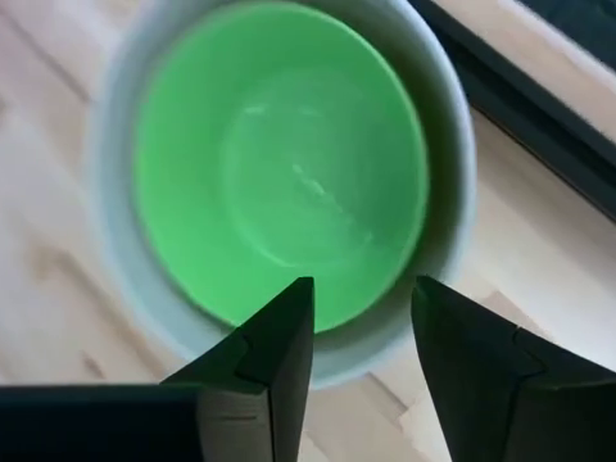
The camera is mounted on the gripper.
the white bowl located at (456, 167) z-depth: 118 millimeters.
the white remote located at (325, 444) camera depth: Not visible.
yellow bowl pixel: Not in view.
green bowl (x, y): (276, 162)
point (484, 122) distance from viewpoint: 180 millimeters.
